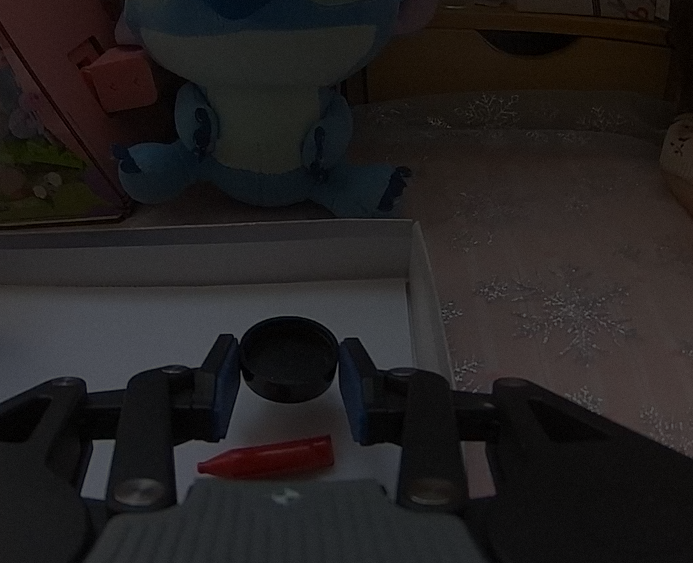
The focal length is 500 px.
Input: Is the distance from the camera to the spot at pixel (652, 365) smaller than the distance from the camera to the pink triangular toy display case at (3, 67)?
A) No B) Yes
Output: B) Yes
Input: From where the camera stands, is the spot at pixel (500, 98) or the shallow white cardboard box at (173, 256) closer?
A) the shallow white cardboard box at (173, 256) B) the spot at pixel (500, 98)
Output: A) the shallow white cardboard box at (173, 256)
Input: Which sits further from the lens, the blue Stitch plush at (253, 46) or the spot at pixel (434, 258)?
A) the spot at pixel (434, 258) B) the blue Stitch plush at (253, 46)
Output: A) the spot at pixel (434, 258)
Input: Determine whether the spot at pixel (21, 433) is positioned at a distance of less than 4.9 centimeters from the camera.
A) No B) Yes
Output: A) No
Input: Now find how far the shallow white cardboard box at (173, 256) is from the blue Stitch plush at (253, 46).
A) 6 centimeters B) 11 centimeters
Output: B) 11 centimeters
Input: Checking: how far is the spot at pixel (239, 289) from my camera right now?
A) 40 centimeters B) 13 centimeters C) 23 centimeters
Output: C) 23 centimeters
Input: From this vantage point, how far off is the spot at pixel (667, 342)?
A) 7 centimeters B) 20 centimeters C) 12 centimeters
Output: B) 20 centimeters
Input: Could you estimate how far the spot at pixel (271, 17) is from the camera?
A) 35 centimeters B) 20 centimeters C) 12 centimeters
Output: B) 20 centimeters
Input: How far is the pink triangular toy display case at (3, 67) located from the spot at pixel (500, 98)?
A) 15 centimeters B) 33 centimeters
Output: B) 33 centimeters
